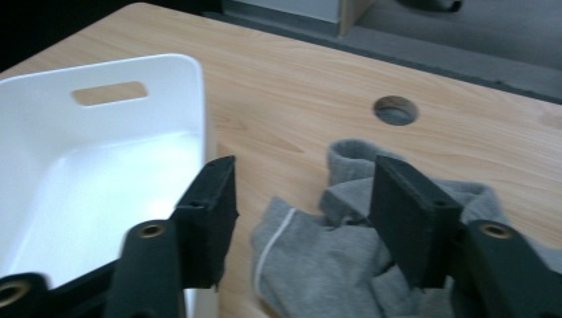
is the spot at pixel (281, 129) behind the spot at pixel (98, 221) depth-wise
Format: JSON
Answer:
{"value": true}
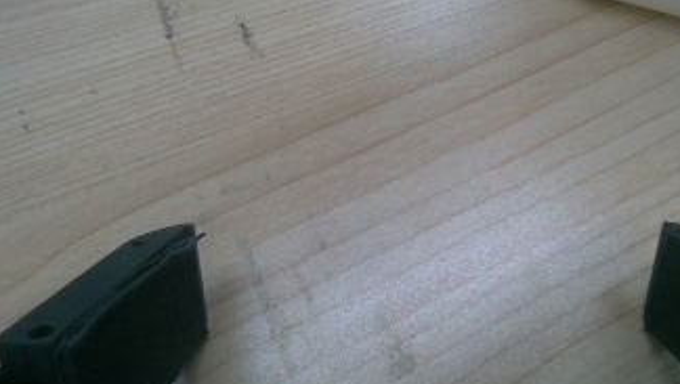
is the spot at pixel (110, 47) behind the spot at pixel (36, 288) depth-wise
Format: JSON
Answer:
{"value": true}
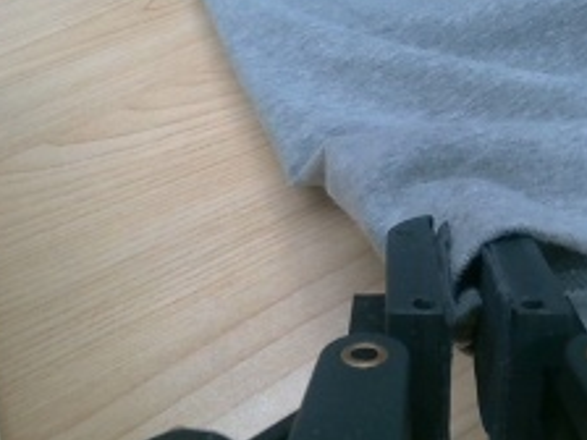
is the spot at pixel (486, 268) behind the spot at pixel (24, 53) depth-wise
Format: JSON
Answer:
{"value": false}
